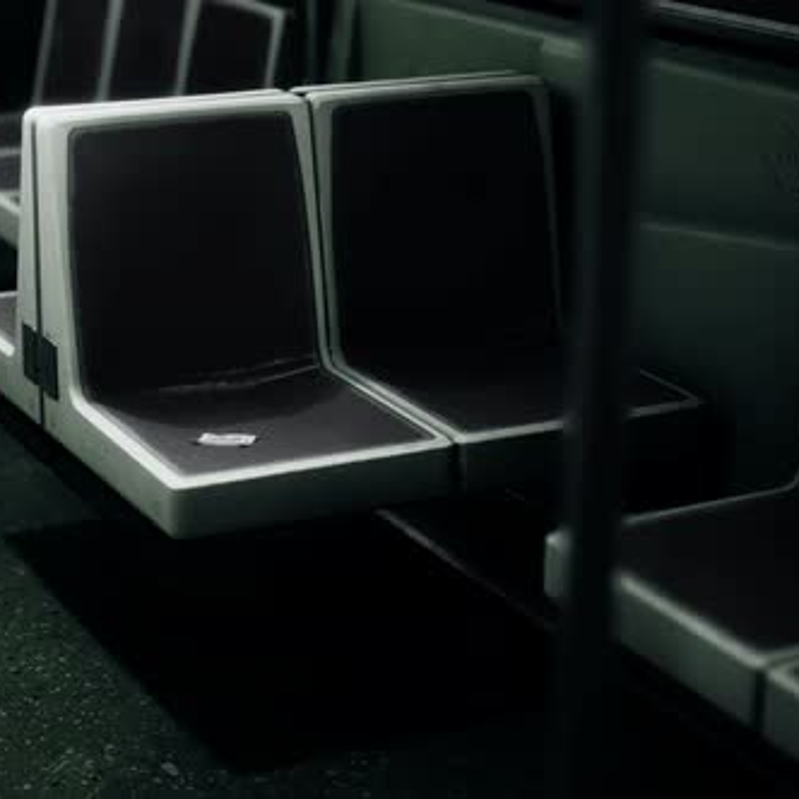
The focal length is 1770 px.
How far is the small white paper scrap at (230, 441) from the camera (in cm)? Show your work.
Edges: (194, 439), (257, 440)
Actual size ≈ 11.3 cm
Size in the image = √((257 - 194)² + (440 - 439)²) = 63 px
Distance from the camera = focal length · actual size / size in the image = 1770 · 11.3 / 63 = 317.5 cm
